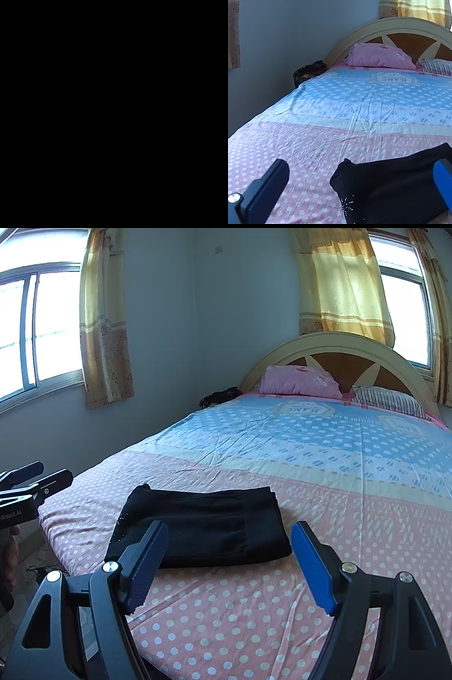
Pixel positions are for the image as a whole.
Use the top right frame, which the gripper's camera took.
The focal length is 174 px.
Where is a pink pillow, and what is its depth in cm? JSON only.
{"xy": [379, 56], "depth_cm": 147.6}
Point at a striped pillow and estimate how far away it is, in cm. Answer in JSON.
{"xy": [448, 69], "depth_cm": 153.4}
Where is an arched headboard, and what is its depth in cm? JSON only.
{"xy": [405, 30], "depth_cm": 174.7}
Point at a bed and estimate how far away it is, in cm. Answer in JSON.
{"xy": [314, 144], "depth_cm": 44.1}
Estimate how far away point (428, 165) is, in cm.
32.8
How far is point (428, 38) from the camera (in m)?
1.743
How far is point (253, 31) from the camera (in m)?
1.238
